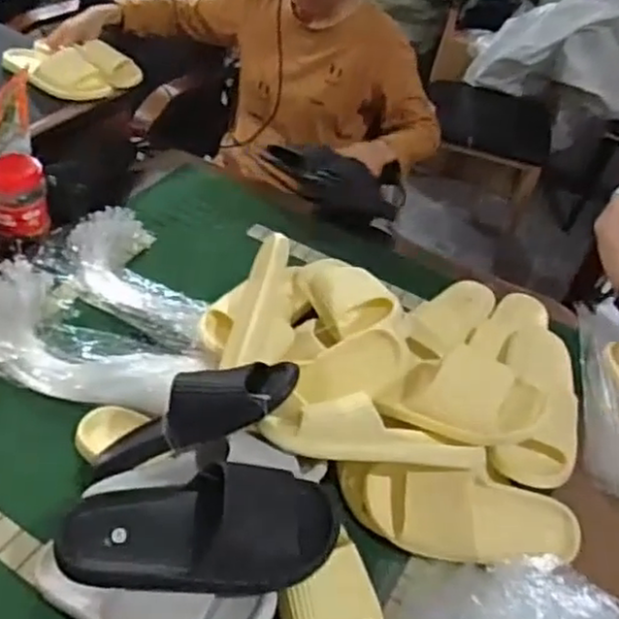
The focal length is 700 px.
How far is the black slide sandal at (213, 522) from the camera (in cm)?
68.4
